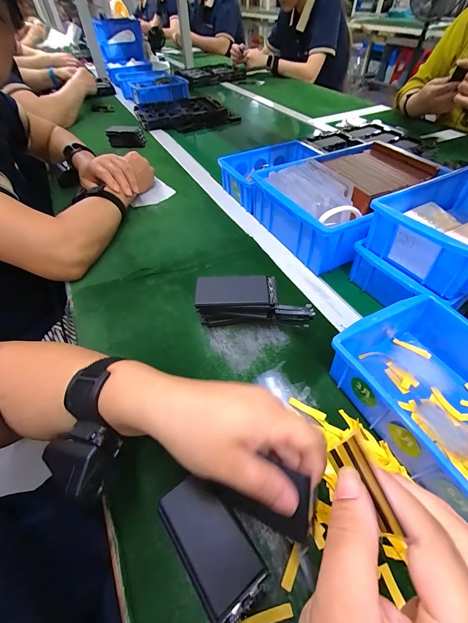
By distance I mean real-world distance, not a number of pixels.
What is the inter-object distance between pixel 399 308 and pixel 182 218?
16.18 inches

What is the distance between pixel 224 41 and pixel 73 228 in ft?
7.659

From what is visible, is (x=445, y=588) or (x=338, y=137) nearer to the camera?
(x=445, y=588)

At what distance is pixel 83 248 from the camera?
0.402m

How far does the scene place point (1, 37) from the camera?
36.8 centimetres

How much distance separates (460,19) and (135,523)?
1.328 meters

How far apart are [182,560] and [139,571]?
0.105 feet

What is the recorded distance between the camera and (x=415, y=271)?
0.312 meters

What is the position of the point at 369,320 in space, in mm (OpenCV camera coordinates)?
(135, 9, 277)

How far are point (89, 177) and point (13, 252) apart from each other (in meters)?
0.239

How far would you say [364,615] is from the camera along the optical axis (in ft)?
0.327

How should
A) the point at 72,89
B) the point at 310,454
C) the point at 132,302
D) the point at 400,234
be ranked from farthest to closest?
the point at 72,89 → the point at 132,302 → the point at 400,234 → the point at 310,454

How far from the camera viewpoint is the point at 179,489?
22.9 centimetres

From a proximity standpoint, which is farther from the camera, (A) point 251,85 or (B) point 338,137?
(A) point 251,85

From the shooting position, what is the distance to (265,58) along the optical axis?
1334mm

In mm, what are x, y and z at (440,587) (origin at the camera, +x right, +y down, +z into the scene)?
(74, 99, 99)

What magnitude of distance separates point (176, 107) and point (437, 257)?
3.296ft

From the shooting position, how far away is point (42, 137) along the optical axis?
640mm

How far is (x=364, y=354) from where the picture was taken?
12.41 inches

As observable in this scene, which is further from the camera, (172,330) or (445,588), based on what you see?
(172,330)

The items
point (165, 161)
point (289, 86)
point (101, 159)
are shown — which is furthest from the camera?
point (289, 86)

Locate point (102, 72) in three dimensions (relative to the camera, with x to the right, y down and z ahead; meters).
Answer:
(-0.658, -1.194, 1.385)

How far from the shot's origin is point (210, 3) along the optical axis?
1.879 meters
